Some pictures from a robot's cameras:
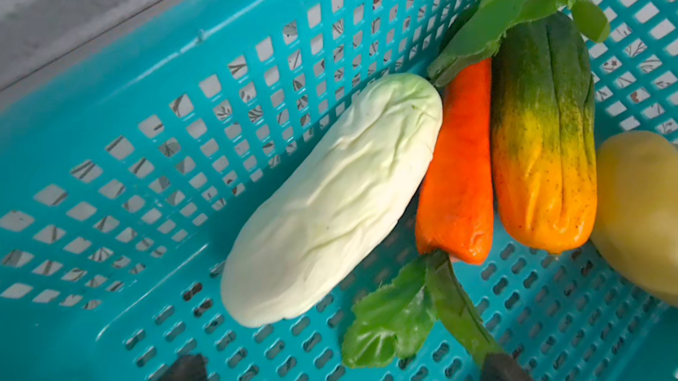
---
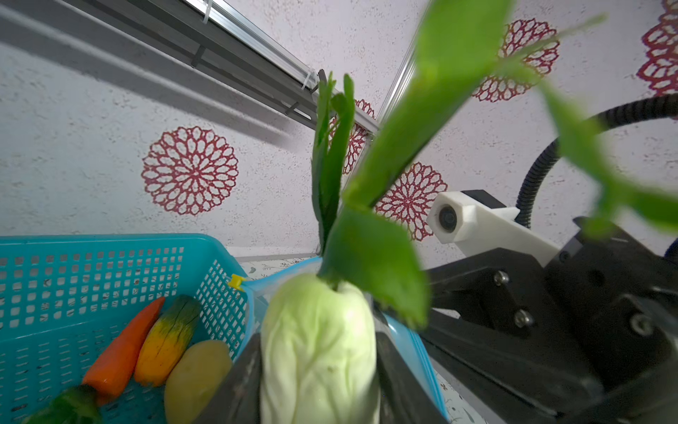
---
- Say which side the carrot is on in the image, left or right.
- Left
